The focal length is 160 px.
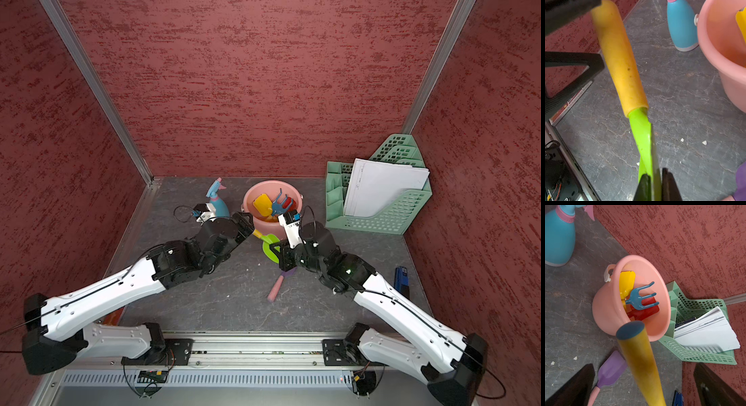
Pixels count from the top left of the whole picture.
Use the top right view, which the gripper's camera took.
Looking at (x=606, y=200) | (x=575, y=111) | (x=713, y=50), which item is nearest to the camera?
(x=713, y=50)

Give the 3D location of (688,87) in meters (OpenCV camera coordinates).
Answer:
(0.111, -0.032, 0.403)

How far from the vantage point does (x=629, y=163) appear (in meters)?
0.397

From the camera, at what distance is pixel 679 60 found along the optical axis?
452 millimetres

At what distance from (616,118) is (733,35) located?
35.0 cm

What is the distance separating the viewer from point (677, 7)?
36.0cm

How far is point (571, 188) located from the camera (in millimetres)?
432

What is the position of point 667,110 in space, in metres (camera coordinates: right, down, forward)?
(0.058, 0.022, 0.406)

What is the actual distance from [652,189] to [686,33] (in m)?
0.394

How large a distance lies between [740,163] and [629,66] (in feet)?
0.945

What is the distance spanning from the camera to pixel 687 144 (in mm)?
348

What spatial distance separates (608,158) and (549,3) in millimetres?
401

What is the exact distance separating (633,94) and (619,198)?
1.126 ft

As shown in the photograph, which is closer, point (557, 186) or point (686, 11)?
point (686, 11)

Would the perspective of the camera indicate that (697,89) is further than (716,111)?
Yes

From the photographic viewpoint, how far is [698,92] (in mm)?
385

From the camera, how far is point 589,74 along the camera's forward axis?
0.166 meters

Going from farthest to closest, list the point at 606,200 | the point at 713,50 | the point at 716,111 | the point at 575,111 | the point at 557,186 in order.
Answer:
1. the point at 575,111
2. the point at 557,186
3. the point at 606,200
4. the point at 716,111
5. the point at 713,50

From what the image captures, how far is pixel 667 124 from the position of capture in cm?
38.9

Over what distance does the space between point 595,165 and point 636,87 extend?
39.2cm

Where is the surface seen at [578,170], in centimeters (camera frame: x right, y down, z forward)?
(-18.3, 17.8, 46.6)

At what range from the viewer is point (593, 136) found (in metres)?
0.485

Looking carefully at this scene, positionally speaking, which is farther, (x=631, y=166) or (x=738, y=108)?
(x=631, y=166)
